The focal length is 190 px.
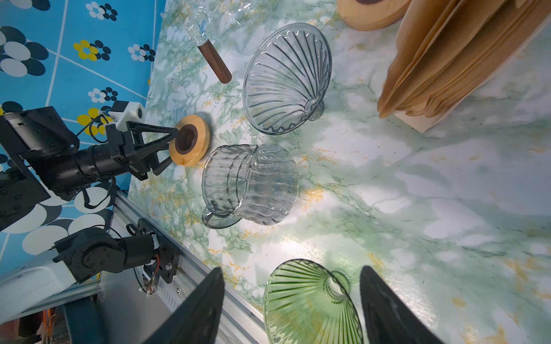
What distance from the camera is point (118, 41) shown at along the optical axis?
0.565 metres

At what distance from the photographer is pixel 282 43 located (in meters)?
0.216

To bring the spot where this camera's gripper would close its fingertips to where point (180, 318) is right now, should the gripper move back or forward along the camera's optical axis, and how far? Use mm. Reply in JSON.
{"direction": "back", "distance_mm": 29}

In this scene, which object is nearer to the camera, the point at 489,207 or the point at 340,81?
the point at 489,207

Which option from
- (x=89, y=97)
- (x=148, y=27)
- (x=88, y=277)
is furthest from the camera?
(x=148, y=27)

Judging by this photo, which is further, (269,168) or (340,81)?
(340,81)

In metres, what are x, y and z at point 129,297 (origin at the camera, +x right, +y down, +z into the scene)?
(-0.432, 0.324, 0.507)

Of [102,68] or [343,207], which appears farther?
[102,68]

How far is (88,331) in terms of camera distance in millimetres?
525

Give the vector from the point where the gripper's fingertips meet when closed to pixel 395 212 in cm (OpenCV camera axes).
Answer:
(11.1, -0.5, 11.1)

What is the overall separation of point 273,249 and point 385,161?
190mm

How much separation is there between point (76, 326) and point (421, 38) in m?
0.916

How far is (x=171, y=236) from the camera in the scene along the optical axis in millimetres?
434

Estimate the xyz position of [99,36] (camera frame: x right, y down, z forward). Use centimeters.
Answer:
(-53.7, -33.9, 53.3)

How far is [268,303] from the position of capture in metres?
0.191

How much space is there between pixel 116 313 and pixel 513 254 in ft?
2.739

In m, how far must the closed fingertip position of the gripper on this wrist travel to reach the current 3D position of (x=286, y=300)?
0.132

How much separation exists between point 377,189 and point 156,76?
66.1 centimetres

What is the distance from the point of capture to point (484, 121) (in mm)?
176

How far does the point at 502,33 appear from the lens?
0.394 feet

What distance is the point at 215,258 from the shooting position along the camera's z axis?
0.349 m

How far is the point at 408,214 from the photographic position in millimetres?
199

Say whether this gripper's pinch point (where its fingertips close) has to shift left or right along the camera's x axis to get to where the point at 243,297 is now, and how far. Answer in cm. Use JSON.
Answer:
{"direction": "left", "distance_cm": 7.7}

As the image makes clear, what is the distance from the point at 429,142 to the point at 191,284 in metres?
0.456

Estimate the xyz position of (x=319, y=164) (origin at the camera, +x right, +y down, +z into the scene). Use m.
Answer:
(0.038, -0.003, 0.258)

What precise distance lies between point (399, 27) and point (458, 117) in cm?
11.9

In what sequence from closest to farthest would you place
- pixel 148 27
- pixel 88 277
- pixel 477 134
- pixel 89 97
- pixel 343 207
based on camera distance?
1. pixel 477 134
2. pixel 343 207
3. pixel 88 277
4. pixel 89 97
5. pixel 148 27
